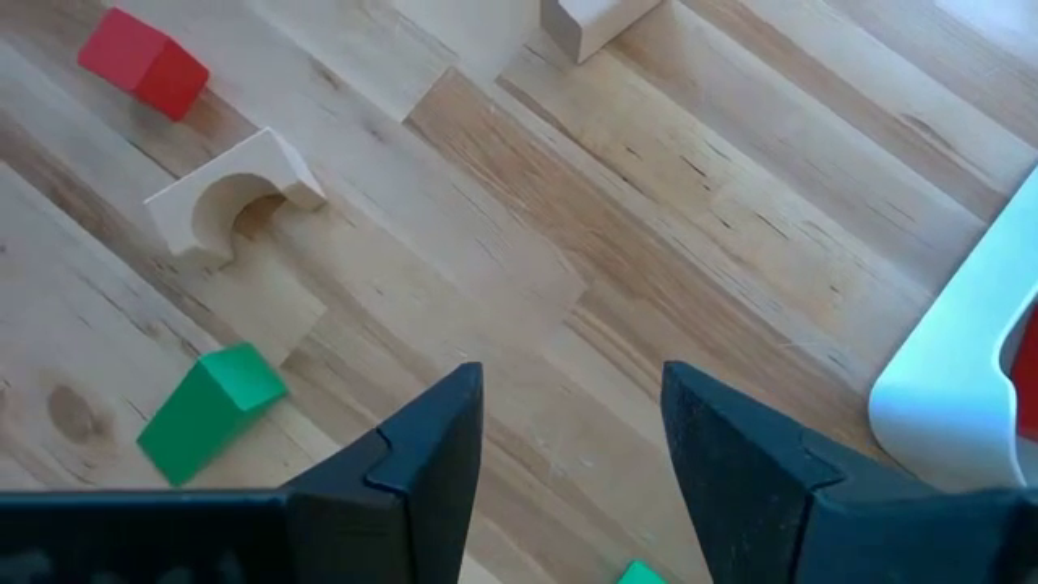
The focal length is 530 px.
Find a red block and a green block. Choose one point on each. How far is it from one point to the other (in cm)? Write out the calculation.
Red block: at (132, 54), depth ≈ 22.6 cm
Green block: at (232, 386), depth ≈ 21.9 cm
Difference in the image plane ≈ 15.1 cm
Depth difference = 22.6 - 21.9 = 0.7 cm
Distance = sqrt(difference in the image plane^2 + depth difference^2) = sqrt(15.1^2 + 0.7^2) = 15.1 cm
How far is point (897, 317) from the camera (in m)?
0.242
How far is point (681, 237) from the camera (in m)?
0.247
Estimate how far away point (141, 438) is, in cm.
23.3
